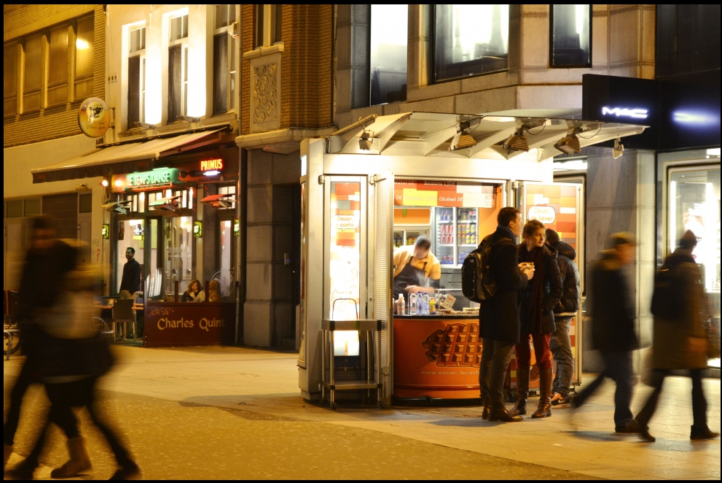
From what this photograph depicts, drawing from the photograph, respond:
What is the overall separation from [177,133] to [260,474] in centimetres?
1616

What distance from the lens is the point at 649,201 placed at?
14.1 metres

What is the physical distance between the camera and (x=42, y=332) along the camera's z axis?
22.5 feet

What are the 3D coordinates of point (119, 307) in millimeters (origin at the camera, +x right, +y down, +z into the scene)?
(-4564, 1244, 19395)

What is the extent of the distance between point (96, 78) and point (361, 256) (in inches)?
640

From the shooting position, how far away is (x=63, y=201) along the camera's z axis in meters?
27.2

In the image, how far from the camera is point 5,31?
29937mm

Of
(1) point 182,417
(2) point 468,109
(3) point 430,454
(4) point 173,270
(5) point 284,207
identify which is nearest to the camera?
(3) point 430,454

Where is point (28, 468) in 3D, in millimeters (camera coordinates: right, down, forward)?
(-2279, 1554, 7036)

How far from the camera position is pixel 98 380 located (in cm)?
698

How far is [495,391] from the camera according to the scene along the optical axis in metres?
9.70

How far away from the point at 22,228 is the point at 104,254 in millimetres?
4989

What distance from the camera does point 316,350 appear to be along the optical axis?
11.1m

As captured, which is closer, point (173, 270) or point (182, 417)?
point (182, 417)

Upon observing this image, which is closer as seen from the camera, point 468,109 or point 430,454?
point 430,454

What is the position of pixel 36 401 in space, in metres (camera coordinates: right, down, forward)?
(-3.50, 1.73, 11.11)

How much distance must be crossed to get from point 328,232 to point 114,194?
15.0 meters

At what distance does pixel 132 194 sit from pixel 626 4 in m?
13.7

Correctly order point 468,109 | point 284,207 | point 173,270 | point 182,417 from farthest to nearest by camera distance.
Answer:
point 173,270, point 284,207, point 468,109, point 182,417

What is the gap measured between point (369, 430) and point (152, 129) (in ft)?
51.3

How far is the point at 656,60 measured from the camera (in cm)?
1412

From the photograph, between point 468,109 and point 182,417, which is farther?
point 468,109

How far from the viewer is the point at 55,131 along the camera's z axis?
89.3 ft
